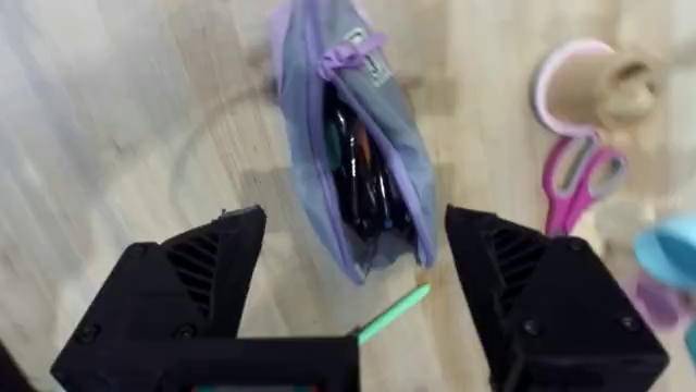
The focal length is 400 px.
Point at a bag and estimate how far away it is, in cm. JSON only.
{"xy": [330, 61], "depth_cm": 23.3}
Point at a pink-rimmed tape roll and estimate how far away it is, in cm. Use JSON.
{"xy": [583, 47], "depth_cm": 33.0}
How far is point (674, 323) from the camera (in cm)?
34.4
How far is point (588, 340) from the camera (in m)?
0.10
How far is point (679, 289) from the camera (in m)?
0.32
